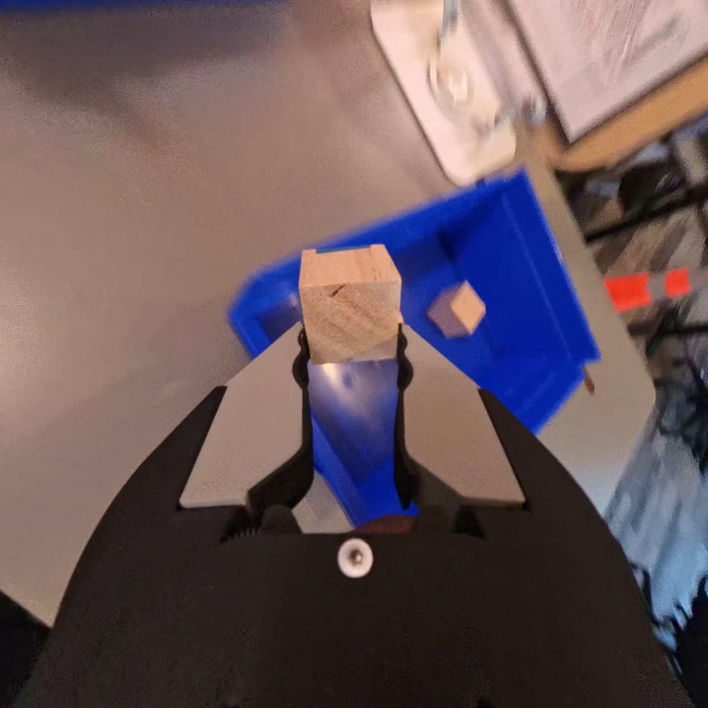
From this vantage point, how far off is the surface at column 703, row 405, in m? Roughly 2.194 meters from the viewpoint.
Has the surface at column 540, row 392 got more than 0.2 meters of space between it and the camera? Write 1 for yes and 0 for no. 1
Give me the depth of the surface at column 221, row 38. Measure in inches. Roughly 10.6 inches.
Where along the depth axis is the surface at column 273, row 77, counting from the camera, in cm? The camera is 28.8 centimeters from the surface at column 273, row 77.
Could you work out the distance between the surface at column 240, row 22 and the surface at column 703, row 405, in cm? Straight line: 337.3 centimeters.
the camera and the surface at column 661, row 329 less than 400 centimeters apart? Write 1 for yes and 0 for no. 1
